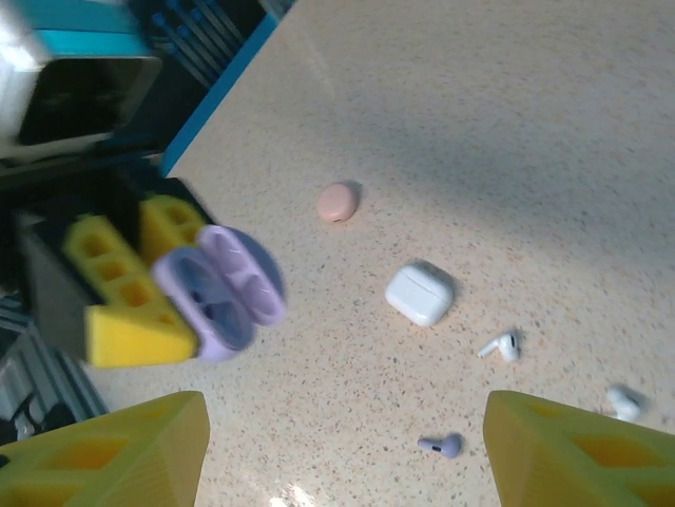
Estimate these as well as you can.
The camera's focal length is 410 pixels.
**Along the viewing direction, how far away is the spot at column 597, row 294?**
~12.6 in

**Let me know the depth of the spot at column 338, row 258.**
~17.8 in

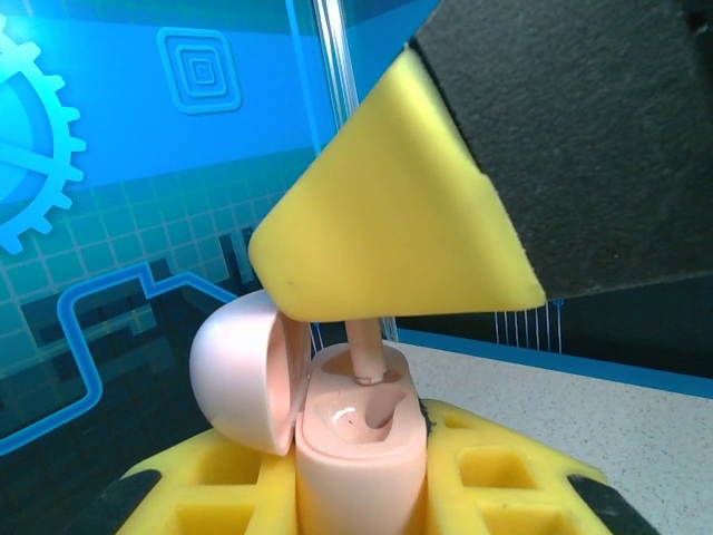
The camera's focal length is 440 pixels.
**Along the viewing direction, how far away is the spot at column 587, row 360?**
~27.4 in

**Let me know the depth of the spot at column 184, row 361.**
~24.7 in

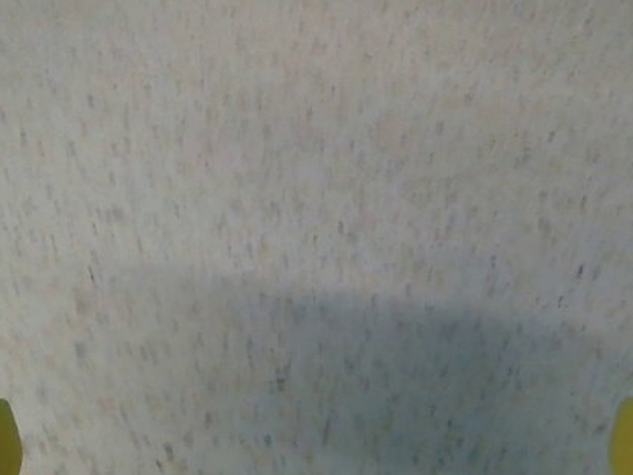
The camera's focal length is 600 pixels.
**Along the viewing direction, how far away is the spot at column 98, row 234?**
~9.7 in

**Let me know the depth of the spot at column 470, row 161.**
~11.0 in

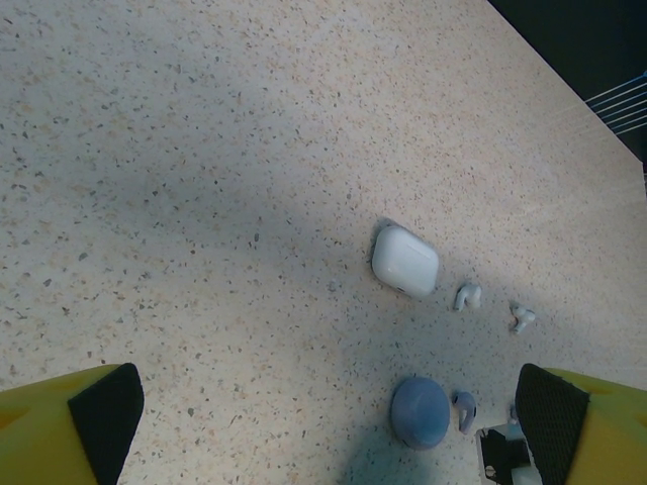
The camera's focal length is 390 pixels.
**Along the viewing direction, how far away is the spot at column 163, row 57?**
~9.3 in

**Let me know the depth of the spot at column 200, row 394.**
~8.3 in

